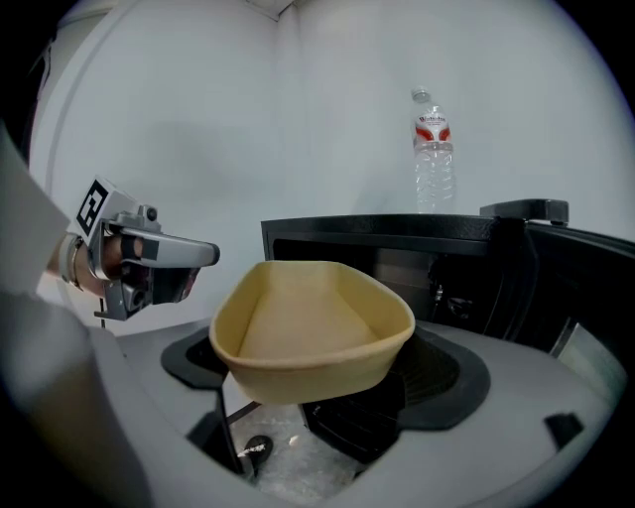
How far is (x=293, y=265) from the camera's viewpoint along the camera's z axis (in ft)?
0.627

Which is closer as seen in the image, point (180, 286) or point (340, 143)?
point (180, 286)

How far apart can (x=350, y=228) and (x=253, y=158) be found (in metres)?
0.622

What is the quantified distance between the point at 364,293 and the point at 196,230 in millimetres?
566

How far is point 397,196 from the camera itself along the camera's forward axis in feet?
1.387

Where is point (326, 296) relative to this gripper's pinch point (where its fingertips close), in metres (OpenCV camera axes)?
(0.017, 0.001, 0.067)

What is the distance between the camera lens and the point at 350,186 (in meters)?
0.514

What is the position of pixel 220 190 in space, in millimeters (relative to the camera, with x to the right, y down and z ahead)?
(-365, -228, 480)

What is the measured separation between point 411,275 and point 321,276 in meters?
0.341

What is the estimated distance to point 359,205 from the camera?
51.0 cm

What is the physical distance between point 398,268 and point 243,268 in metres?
0.576

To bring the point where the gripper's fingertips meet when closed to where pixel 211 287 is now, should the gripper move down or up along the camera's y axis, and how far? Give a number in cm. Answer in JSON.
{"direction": "down", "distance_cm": 8.4}

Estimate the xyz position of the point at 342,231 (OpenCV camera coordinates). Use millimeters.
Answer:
(29, -23, 176)

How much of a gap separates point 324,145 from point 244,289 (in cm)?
62.8

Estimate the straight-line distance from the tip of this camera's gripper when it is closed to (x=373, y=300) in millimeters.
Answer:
57

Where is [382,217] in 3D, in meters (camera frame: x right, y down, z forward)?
(0.065, -0.034, 0.143)

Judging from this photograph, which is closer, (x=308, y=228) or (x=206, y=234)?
(x=308, y=228)

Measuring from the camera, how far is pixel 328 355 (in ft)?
0.171

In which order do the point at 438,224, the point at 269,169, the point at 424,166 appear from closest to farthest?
the point at 438,224, the point at 424,166, the point at 269,169

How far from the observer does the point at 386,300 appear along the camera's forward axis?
0.347 feet

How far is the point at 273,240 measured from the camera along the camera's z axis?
27.1cm

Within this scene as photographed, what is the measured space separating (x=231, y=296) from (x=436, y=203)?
273mm

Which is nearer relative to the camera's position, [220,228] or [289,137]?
[220,228]

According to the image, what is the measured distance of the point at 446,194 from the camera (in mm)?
171

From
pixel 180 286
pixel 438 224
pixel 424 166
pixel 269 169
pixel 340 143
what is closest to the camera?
pixel 438 224

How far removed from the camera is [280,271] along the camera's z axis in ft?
0.608

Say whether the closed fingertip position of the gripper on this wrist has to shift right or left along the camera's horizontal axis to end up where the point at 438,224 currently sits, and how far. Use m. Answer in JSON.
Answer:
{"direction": "right", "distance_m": 0.113}
